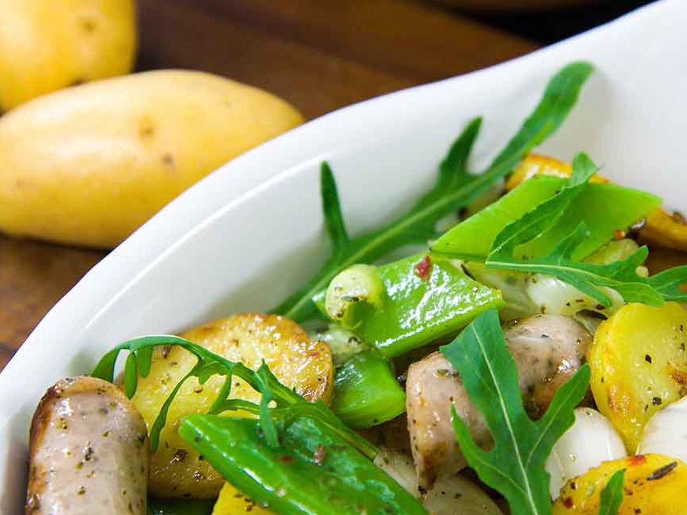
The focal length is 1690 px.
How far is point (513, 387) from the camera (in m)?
0.314
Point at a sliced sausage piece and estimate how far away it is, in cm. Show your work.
Pixel: (445, 390)
Edge pixels: (411, 439), (583, 326)
Span in pixels = √((583 − 411)² + (439 − 326)²) = 206 px
Physical span ≈ 3.9 cm
Distance from the camera = focal length × physical span ÷ span in pixels = 1690 × 3.9 ÷ 206 = 32.0 cm
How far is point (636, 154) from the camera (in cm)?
39.9
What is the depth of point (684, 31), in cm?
39.4
